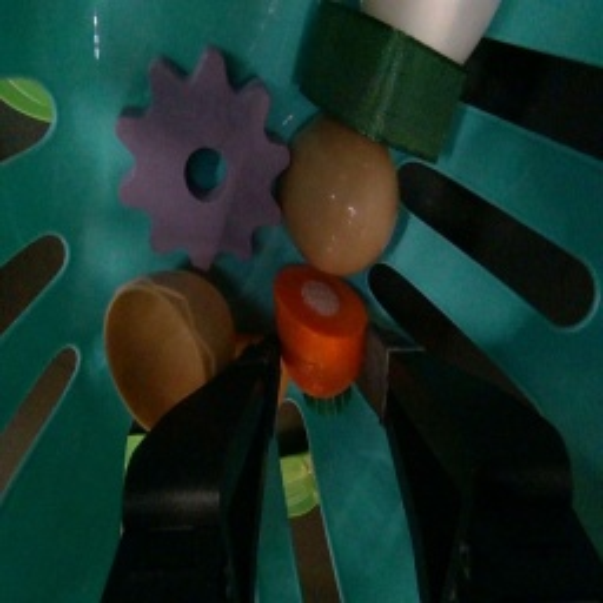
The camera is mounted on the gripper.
> Depth reading at the spot at (x=512, y=557)?
a: 66 mm
b: 505 mm
c: 256 mm
d: 130 mm
a
> Depth reading at the spot at (x=535, y=531)?
a: 69 mm
b: 100 mm
a
> Depth reading at the spot at (x=509, y=434)?
a: 28 mm
b: 74 mm
c: 46 mm
d: 120 mm
b
> Depth reading at the spot at (x=199, y=578)?
a: 8 mm
b: 17 mm
c: 33 mm
d: 65 mm
d
> Depth reading at the spot at (x=561, y=517)?
a: 28 mm
b: 70 mm
c: 44 mm
b
